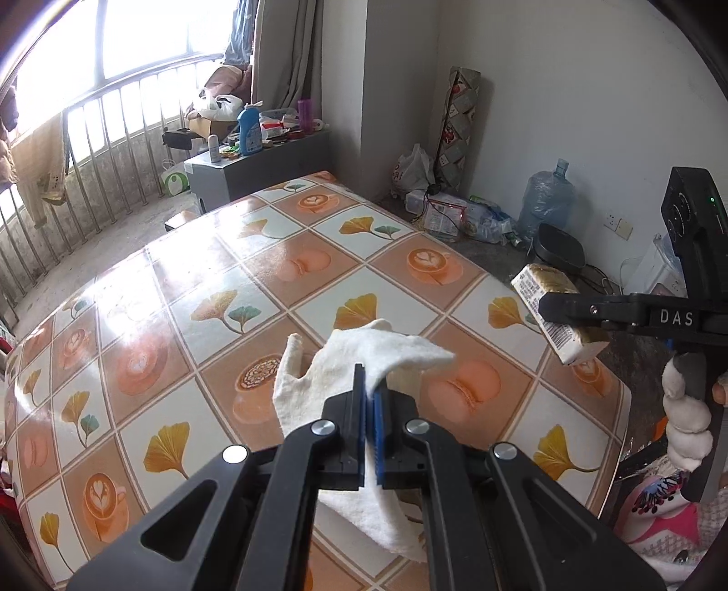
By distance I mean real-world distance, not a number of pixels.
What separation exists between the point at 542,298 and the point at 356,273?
0.18 m

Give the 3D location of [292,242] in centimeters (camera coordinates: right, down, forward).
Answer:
(-8.4, -7.4, 31.5)

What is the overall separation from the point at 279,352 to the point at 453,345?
141 millimetres

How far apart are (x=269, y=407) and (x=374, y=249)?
0.20 metres

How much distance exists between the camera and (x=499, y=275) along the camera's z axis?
1.04m

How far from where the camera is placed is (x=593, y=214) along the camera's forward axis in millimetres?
1033

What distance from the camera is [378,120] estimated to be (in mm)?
1105

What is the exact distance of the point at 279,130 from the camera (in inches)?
37.62

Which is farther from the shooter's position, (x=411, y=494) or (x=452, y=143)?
(x=452, y=143)

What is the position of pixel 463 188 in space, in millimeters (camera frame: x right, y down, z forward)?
(599, -706, 1503)

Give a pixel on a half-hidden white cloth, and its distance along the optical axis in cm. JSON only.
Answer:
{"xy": [364, 358], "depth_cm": 12.7}

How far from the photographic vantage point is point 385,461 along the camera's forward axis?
0.224ft

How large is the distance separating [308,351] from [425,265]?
15.2 cm

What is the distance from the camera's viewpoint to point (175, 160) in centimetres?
156.6

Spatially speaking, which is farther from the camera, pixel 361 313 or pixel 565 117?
pixel 565 117

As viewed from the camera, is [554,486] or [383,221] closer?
[554,486]

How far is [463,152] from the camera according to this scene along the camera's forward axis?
1281 mm

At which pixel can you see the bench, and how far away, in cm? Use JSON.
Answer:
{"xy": [291, 272], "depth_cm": 27.8}

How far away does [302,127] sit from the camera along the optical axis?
100.6 cm
